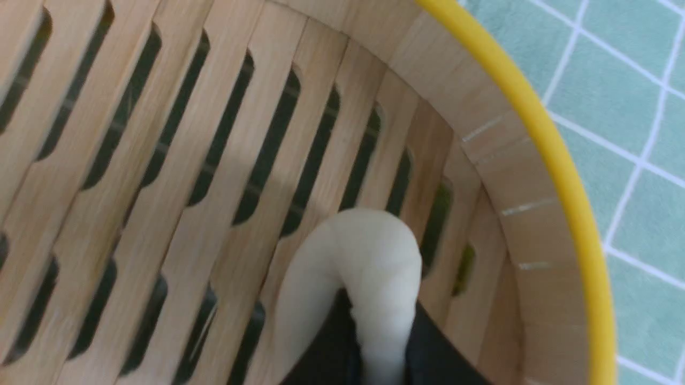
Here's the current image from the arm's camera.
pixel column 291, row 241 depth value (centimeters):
13.7
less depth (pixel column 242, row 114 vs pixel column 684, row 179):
pixel column 242, row 114
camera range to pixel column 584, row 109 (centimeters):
17.7
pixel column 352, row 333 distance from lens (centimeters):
9.1
